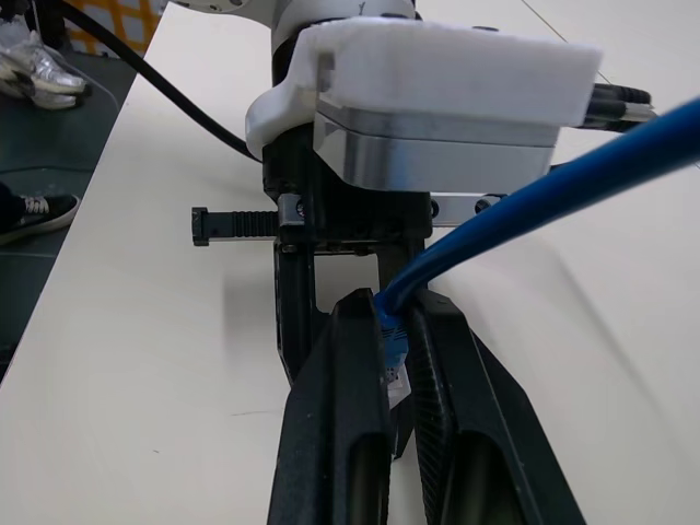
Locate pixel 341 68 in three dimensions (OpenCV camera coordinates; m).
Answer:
(0.000, -0.032, 0.071)

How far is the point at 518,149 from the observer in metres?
0.078

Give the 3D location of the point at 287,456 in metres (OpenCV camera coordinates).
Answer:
(-0.008, 0.027, 0.060)

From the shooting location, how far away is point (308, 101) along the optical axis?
0.109 metres

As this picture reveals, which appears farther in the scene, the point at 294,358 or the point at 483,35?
the point at 294,358

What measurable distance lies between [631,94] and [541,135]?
47mm

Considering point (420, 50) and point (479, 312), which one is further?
point (479, 312)

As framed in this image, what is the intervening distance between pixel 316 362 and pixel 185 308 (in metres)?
0.124

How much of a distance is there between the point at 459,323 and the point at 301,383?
0.029 m

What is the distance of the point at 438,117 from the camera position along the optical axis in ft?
0.232

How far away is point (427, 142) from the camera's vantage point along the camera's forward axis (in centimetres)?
7.3

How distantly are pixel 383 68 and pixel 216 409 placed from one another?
132 mm

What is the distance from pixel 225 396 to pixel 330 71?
0.123m

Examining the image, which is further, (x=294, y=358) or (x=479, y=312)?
(x=479, y=312)

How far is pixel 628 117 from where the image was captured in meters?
0.105

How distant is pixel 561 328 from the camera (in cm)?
20.0

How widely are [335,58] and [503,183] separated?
0.038m

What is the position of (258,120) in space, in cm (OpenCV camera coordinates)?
(-2.5, -4.1, 12.6)

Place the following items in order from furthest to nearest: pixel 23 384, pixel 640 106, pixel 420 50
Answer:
pixel 23 384 > pixel 640 106 > pixel 420 50

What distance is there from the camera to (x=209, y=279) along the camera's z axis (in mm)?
189

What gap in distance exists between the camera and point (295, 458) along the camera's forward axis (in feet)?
0.194

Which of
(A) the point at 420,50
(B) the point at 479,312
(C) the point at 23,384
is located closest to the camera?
(A) the point at 420,50

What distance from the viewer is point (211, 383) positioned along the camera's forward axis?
0.161 metres
